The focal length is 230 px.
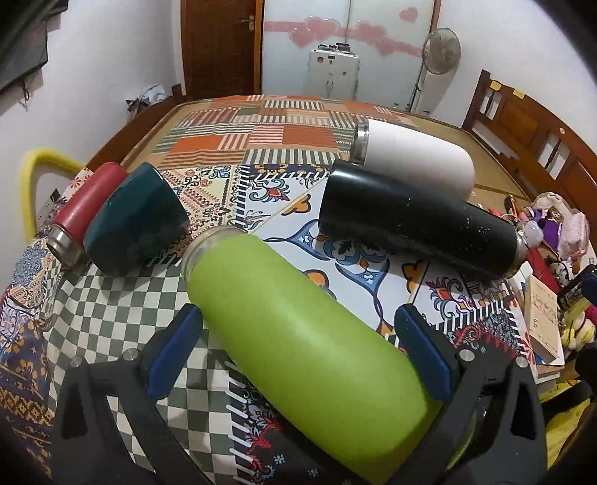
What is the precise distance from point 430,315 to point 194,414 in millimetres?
186

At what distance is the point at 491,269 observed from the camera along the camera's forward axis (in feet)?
0.495

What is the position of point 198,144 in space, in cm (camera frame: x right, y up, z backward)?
(-34.1, 32.5, -67.7)

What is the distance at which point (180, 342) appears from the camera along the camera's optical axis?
0.265ft

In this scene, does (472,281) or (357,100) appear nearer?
(472,281)

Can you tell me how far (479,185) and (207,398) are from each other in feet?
3.320

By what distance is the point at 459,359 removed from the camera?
60mm

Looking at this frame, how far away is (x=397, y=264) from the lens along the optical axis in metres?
0.188

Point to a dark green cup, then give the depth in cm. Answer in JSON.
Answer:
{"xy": [134, 220], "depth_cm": 13.6}

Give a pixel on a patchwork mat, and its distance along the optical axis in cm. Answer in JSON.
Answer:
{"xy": [283, 123], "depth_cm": 80.1}

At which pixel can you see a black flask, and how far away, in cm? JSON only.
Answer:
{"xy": [414, 224], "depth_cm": 15.8}

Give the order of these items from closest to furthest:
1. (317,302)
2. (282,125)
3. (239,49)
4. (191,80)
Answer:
(317,302) → (282,125) → (239,49) → (191,80)

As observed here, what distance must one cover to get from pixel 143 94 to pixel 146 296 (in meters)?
1.860

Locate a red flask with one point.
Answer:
[89, 197]

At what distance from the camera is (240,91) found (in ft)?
7.077

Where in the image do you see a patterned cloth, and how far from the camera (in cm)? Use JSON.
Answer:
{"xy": [291, 208], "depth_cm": 22.9}

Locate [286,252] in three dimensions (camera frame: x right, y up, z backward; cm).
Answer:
(-1.1, -1.0, -19.2)

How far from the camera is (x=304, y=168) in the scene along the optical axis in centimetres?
28.1

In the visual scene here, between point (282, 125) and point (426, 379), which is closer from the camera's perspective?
point (426, 379)

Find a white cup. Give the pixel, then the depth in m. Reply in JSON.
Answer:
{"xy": [417, 156], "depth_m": 0.186}

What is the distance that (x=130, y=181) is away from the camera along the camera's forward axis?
0.139 metres

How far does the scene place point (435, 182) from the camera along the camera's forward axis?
18.9 centimetres

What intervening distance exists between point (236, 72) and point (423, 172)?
2.660m
